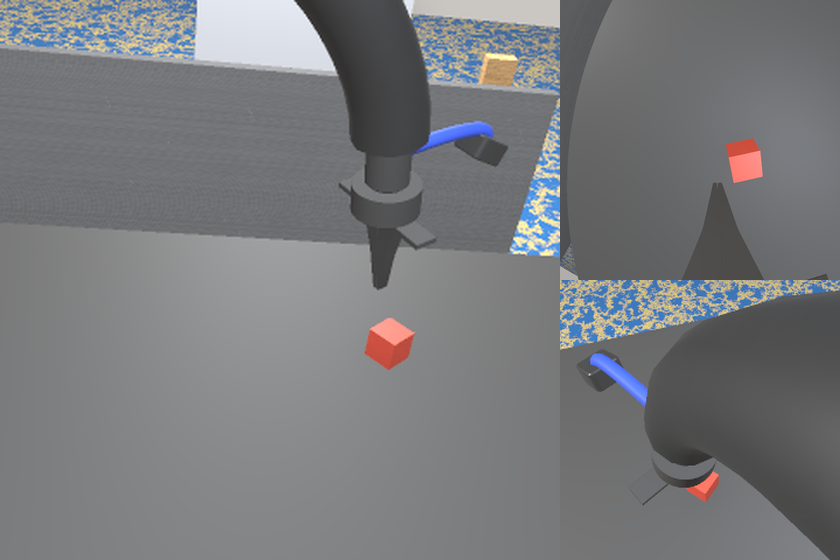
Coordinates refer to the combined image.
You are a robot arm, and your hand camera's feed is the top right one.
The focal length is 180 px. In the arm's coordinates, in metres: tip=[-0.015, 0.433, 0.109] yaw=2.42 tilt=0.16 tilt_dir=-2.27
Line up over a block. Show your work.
Block: at (744, 160)
Going straight down, the gripper lands at: (714, 152)
Gap right in the picture ≈ 0.029 m
Gap up in the picture ≈ 0.007 m (measured in the arm's xy plane; from this camera angle, the point appears below the landing spot)
Picture right, in the arm's axes = (cos(yaw), sin(yaw)) = (cos(2.42), sin(2.42)) = (-0.751, 0.661)
Picture up, in the arm's axes = (-sin(yaw), cos(yaw)) = (-0.661, -0.751)
Move = gap right × picture right + gap up × picture up = 0.029 × (-0.751, 0.661) + 0.007 × (-0.661, -0.751) = (-0.026, 0.014) m
Target = tip + move = (-0.015, 0.433) + (-0.026, 0.014) = (-0.041, 0.447) m
Length of the move = √((-0.026)² + 0.014²) = 0.030 m
Lined up before the move (within 0.02 m)? 0.030 ≥ 0.02, so no
